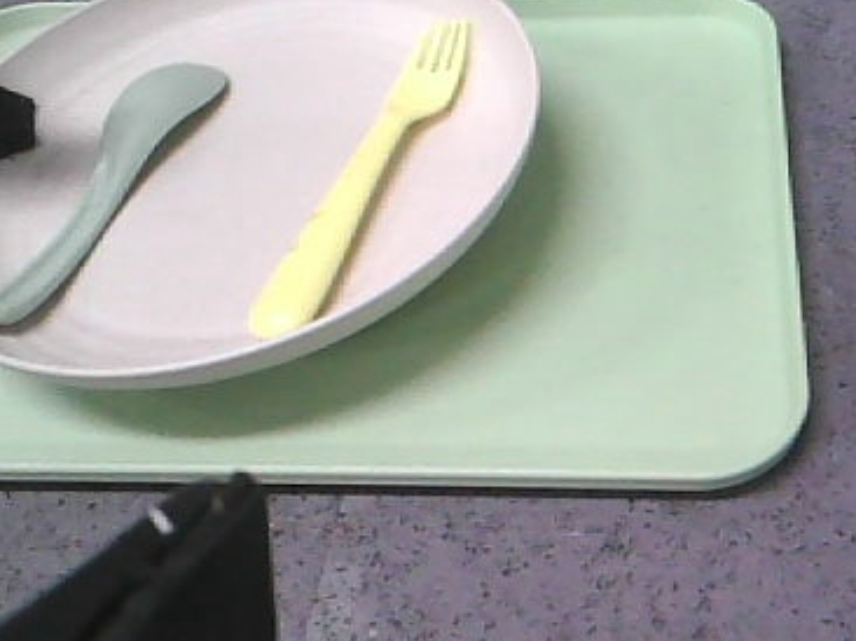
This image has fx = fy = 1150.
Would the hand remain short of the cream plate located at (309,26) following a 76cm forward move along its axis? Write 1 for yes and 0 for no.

0

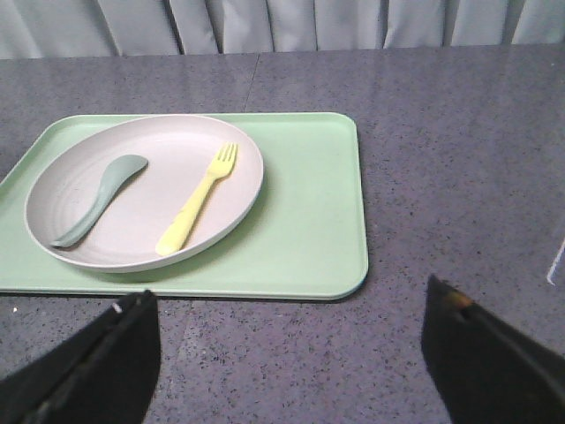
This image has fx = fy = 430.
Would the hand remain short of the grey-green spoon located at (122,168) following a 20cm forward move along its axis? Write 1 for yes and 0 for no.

1

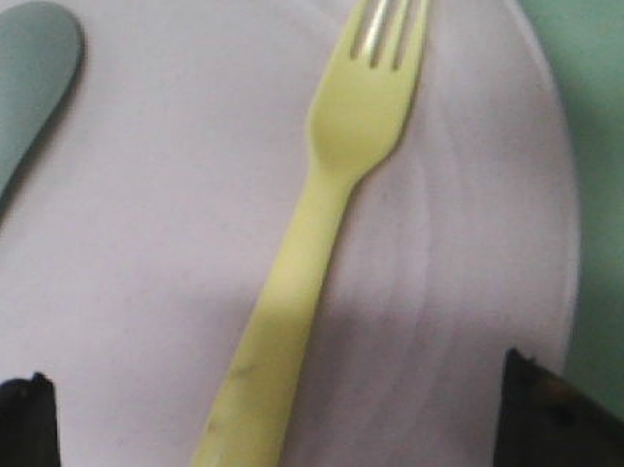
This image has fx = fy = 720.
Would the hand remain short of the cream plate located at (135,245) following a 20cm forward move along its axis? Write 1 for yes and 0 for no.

0

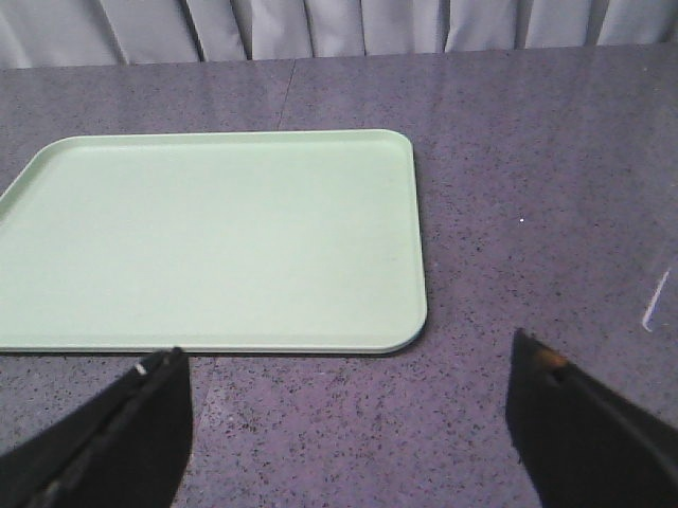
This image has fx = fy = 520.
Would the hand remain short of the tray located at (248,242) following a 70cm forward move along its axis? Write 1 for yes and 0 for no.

0

